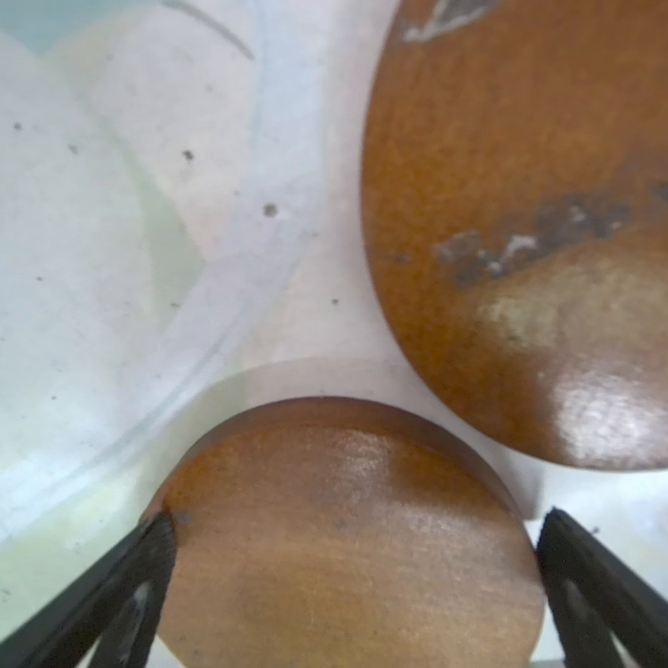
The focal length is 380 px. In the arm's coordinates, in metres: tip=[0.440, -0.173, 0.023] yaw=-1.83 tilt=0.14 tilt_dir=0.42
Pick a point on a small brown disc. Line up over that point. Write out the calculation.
Small brown disc: pixel (350, 555)
Where the gripper would land: (360, 535)
Error right in the image ≈ -0.002 m
Error up in the image ≈ -0.001 m
Image right, in the arm's axes = (cos(yaw), sin(yaw)) = (cos(-1.83), sin(-1.83)) = (-0.256, -0.967)
Image up, in the arm's axes = (-sin(yaw), cos(yaw)) = (0.967, -0.256)
Move = error right · image right + error up · image up = -0.002 · (-0.256, -0.967) + (-0.001) · (0.967, -0.256) = (0.000, 0.002) m
New position = tip + move = (0.440, -0.173) + (0.000, 0.002) = (0.440, -0.171) m
Length of the move = √(0.000² + 0.002²) = 0.002 m
Already lined up (within 0.02 m)? 0.002 < 0.02, so yes
